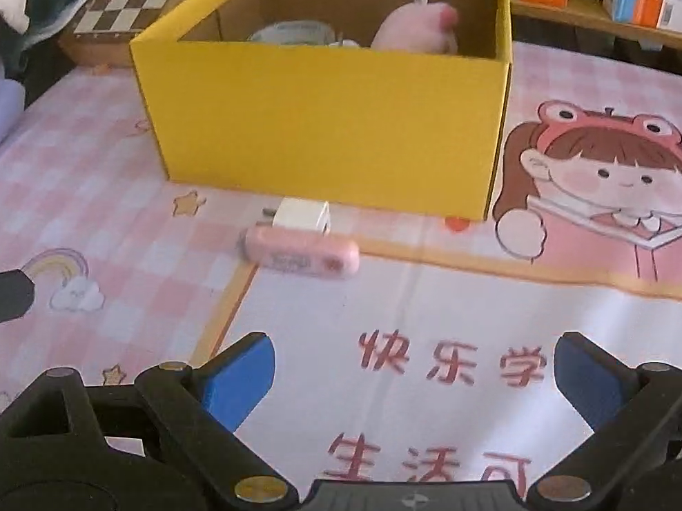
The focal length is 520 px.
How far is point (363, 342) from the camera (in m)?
0.273
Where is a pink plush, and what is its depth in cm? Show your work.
Location: (415, 27)
Edges: (381, 24), (454, 29)
Size in the image = √((454 − 381)² + (29 − 24)²) = 73 px
True size ≈ 6.2 cm
Depth = focal length × true size / size in the image = 520 × 6.2 / 73 = 44.2 cm
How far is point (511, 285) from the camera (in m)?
0.304
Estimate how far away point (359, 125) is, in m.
0.301
